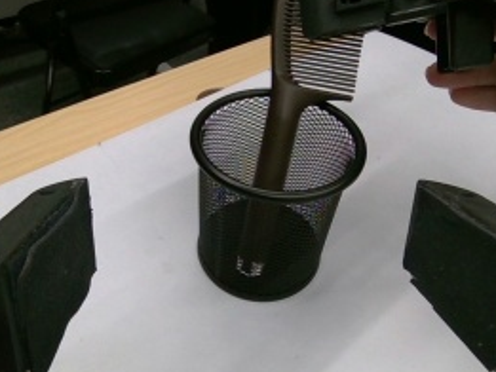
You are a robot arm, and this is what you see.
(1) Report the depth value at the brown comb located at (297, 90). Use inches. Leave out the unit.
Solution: 9.1
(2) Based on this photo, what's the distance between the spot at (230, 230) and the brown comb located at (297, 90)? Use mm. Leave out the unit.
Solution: 86
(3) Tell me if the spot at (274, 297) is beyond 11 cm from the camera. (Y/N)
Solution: Y
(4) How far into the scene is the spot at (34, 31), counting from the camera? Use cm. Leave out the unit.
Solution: 100.3
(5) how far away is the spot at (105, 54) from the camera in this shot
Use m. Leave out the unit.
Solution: 0.922
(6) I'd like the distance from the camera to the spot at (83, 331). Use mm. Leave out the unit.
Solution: 231
